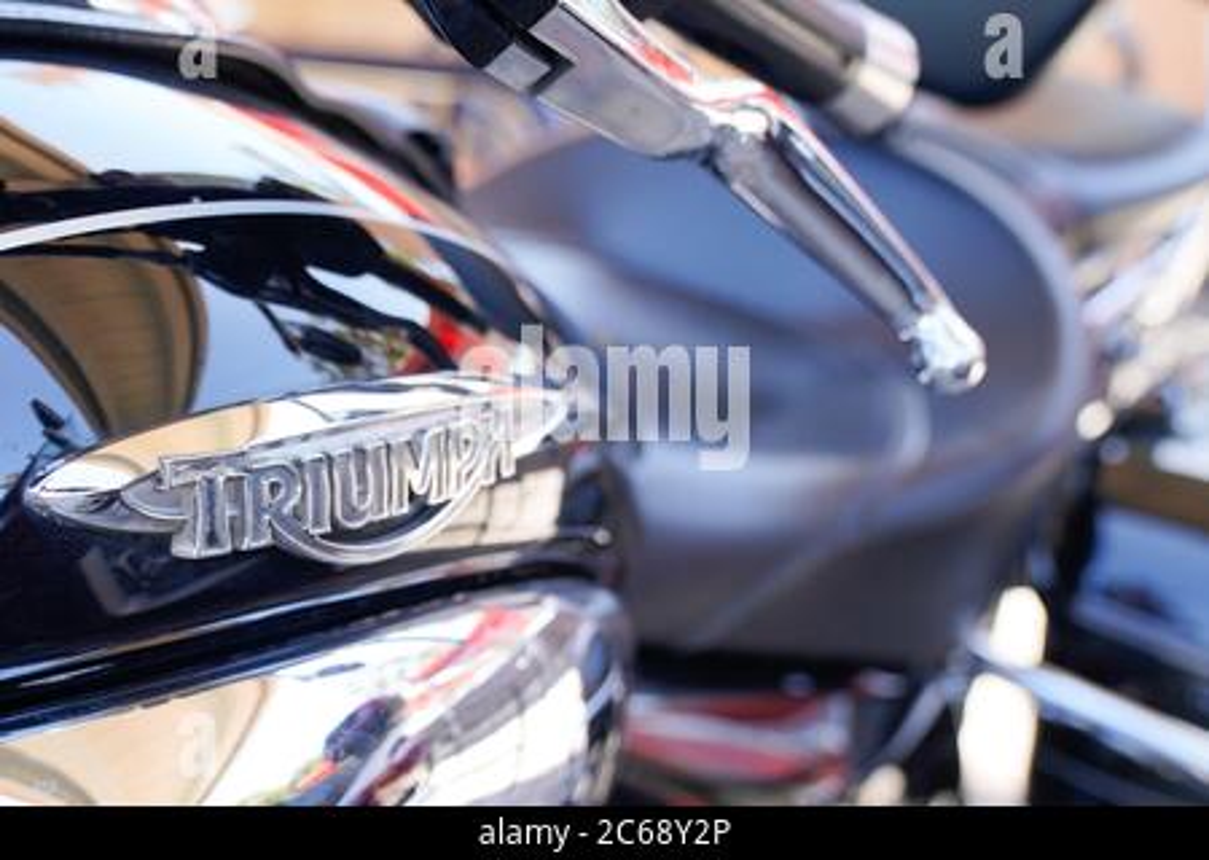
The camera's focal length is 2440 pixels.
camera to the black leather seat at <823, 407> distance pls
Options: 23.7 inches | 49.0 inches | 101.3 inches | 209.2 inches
49.0 inches
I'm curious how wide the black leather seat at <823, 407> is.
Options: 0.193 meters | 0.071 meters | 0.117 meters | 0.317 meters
0.317 meters
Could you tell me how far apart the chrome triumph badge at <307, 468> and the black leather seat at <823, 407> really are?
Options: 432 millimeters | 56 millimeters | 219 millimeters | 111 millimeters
432 millimeters
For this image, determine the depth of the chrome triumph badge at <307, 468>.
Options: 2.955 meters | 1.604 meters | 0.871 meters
0.871 meters
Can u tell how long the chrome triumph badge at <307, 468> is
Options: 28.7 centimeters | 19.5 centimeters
19.5 centimeters
